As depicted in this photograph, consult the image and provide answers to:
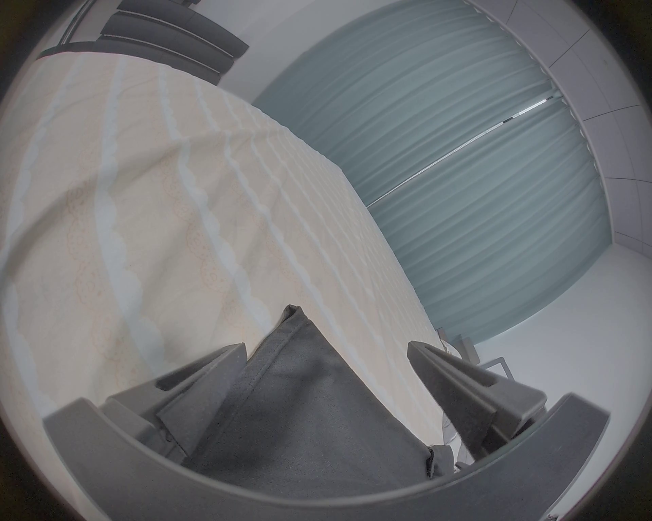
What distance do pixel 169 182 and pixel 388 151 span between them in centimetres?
144.7

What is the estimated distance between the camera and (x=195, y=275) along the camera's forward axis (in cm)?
9.8

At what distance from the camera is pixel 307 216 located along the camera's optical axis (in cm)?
27.8

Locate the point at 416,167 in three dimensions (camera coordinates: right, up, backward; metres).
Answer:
(0.682, 0.694, -1.131)

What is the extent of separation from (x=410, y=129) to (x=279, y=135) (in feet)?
3.958

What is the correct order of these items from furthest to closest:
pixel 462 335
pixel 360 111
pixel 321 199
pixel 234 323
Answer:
1. pixel 462 335
2. pixel 360 111
3. pixel 321 199
4. pixel 234 323

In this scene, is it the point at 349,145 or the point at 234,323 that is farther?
the point at 349,145

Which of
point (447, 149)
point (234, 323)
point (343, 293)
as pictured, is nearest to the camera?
point (234, 323)

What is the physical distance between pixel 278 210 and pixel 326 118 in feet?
5.021

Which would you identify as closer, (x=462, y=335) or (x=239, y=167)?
(x=239, y=167)

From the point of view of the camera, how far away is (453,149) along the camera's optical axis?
988 mm

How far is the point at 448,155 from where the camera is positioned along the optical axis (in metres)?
1.016

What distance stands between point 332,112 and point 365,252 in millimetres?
1431

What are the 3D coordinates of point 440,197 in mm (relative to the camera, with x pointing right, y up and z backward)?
(869, 466, -1128)

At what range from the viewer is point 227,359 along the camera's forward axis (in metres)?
0.070

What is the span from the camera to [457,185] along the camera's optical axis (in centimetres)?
105.6

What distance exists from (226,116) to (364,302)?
1.312ft

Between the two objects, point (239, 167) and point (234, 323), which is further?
point (239, 167)

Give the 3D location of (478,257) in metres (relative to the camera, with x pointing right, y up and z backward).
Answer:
(1.226, 0.015, -1.128)

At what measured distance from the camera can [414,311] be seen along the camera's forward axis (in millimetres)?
697

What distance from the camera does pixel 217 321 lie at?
0.097 m

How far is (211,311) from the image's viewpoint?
0.097m

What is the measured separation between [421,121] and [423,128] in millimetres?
63
